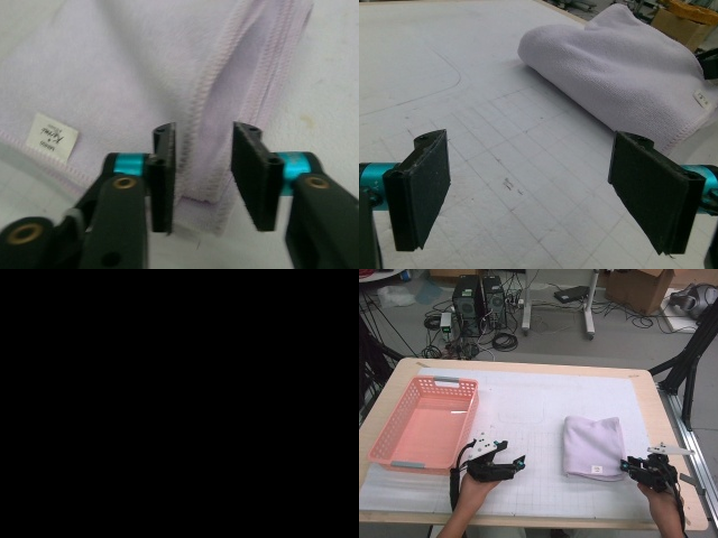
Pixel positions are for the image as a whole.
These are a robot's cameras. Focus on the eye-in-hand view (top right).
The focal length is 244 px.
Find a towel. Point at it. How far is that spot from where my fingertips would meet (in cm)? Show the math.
Where the fingertips would meet: at (526, 150), depth ≈ 11.4 cm
Towel: at (627, 72), depth ≈ 23.4 cm
Forward = object depth − fingertip depth = 23.4 − 11.4 = 12.0 cm
Right of the fingertips ≈ 10.7 cm
Down from the fingertips ≈ -6.7 cm
Distance = √(forward² + right² + down²) = √(12.0² + 10.7² + (-6.7)²) = 17.4 cm
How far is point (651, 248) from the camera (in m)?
0.15
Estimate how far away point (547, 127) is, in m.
0.22
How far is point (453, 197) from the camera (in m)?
0.15
